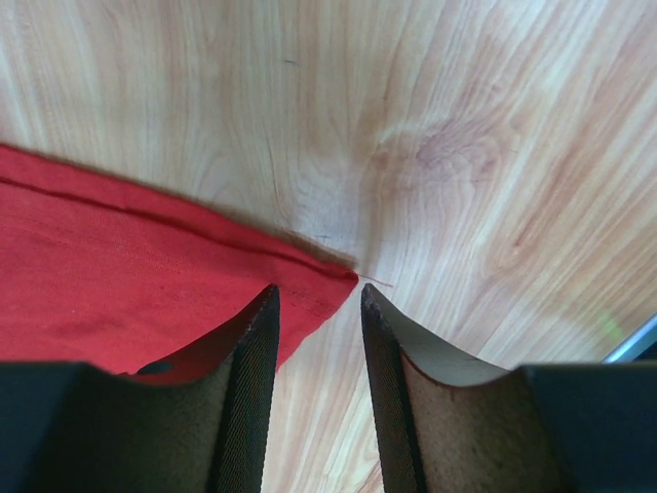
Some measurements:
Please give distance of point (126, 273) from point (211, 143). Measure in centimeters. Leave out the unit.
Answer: 7.0
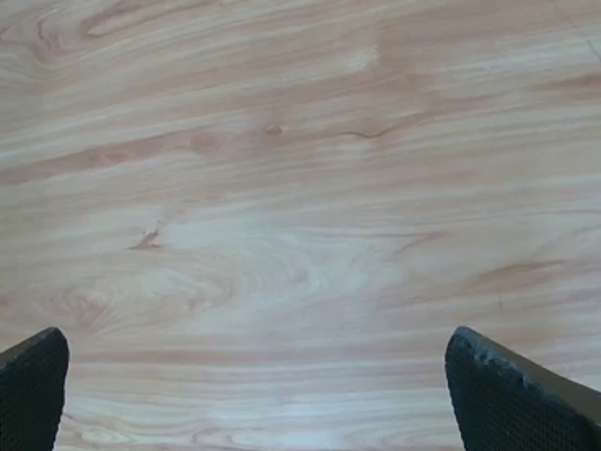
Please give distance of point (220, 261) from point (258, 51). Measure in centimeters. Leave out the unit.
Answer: 13.3
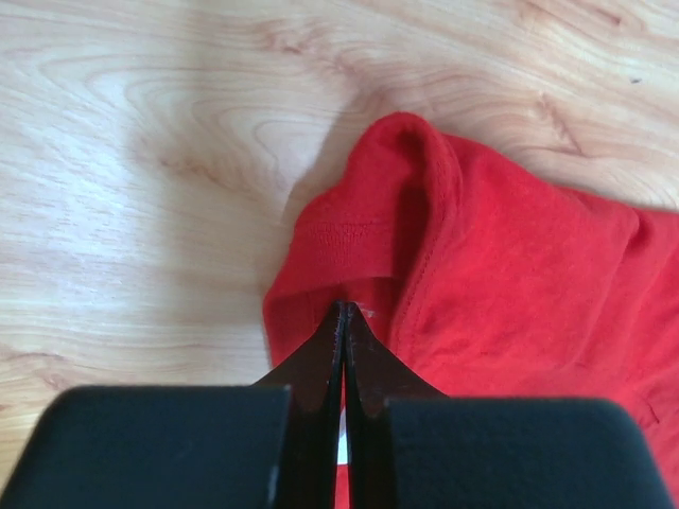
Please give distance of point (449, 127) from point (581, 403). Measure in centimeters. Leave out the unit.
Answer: 11.6
